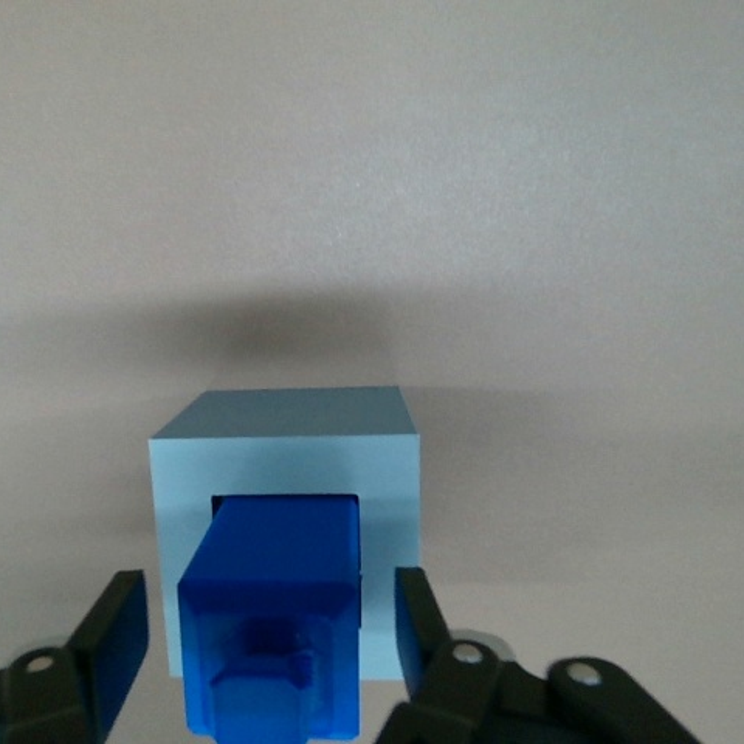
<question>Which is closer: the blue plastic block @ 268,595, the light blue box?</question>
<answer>blue plastic block</answer>
